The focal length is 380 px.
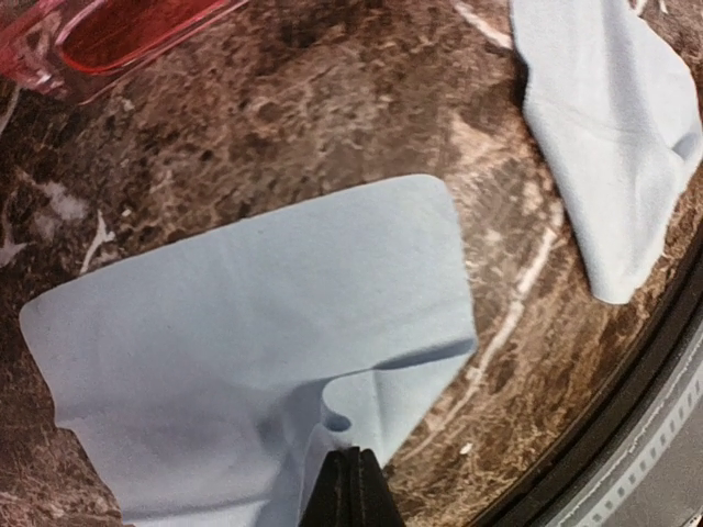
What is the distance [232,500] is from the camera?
0.107m

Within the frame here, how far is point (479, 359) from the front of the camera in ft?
0.384

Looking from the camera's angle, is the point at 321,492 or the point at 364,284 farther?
the point at 364,284

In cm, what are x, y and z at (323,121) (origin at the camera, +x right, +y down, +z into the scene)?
(-0.5, -3.7, 9.3)

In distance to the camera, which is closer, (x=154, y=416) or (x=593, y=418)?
(x=154, y=416)

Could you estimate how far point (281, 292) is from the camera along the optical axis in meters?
0.099

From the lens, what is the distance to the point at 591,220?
11.0 cm

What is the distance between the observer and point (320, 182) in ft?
0.315

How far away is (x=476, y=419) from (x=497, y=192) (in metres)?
0.079

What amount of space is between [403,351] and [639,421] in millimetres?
164

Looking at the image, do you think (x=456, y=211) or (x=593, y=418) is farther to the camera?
(x=593, y=418)

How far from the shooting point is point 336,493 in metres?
0.070

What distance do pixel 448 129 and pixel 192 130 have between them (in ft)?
0.230

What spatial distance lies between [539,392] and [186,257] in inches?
5.23

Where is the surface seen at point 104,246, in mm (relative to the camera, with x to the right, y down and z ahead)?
(-63, -5, 87)

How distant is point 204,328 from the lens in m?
0.096

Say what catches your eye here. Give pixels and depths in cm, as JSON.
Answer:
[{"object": "light blue cloth", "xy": [253, 329], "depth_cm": 9.9}]

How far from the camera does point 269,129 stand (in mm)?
91
